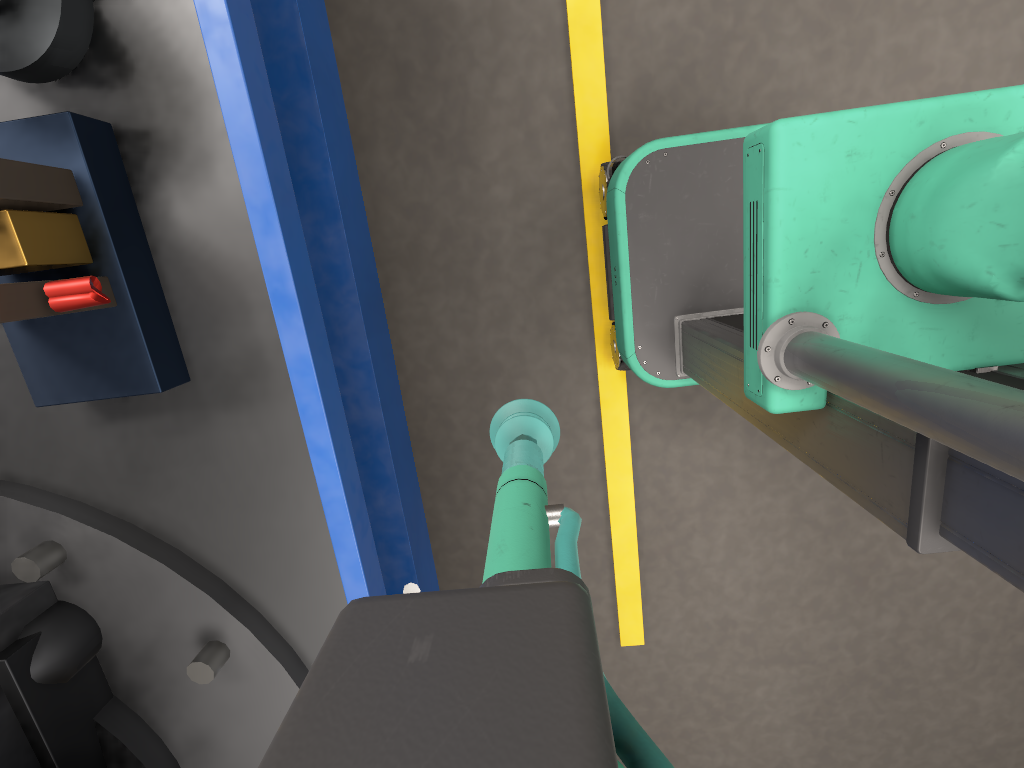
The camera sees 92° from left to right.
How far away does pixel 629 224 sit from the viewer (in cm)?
106.4

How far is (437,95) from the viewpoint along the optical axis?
4.125ft

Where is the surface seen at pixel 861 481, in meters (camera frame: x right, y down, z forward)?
(0.382, 0.106, 0.539)

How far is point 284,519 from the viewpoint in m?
0.633

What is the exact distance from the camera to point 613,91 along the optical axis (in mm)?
1239

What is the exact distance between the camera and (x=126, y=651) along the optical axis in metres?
0.663

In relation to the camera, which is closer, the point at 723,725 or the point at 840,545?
the point at 840,545

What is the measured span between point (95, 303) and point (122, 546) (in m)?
0.357

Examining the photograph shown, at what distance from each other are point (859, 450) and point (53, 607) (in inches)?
39.05

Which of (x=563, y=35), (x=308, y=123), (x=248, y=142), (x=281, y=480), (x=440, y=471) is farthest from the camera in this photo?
(x=440, y=471)

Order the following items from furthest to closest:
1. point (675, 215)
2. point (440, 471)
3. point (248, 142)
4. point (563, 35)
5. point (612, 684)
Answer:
point (612, 684)
point (440, 471)
point (563, 35)
point (675, 215)
point (248, 142)

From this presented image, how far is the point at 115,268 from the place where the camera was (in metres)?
0.504

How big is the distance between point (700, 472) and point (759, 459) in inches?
6.97

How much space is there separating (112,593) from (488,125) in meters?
1.219

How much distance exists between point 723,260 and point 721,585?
3.581 feet

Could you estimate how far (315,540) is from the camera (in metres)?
0.639

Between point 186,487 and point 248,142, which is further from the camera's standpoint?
point 186,487

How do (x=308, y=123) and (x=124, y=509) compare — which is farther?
(x=308, y=123)

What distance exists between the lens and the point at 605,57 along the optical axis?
48.03 inches

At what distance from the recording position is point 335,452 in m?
0.551

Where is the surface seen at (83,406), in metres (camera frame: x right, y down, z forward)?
(-0.522, 0.027, 0.601)

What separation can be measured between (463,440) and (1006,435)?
1.301m

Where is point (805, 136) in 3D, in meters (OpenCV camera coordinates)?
(0.299, -0.252, 0.503)
